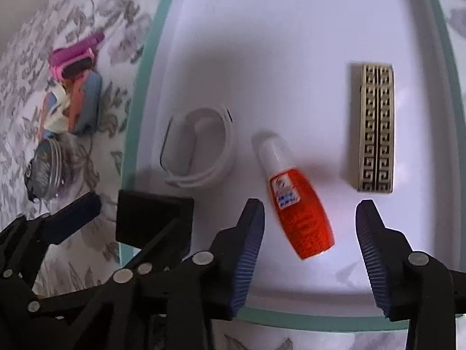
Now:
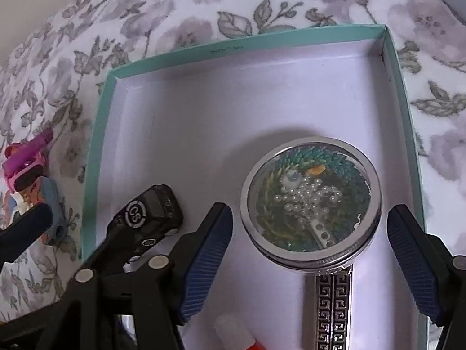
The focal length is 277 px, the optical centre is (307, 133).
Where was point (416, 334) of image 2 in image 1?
[456, 163]
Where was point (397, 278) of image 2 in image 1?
[432, 109]
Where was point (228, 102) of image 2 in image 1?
out of view
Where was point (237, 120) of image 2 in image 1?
out of view
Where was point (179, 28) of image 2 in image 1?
out of view
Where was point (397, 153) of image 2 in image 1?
[424, 14]
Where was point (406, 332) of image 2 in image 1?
[446, 165]
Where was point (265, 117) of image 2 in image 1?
out of view
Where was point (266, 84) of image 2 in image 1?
out of view
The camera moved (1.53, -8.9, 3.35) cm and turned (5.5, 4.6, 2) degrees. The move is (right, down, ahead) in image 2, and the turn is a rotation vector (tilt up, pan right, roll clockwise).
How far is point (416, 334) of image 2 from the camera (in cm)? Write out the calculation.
In image 1: (456, 163)
Lens distortion: too large to triangulate
Estimated depth ≈ 12.3 cm
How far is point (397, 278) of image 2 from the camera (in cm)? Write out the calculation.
In image 1: (432, 109)
Lens distortion: too large to triangulate
Estimated depth ≈ 14.4 cm
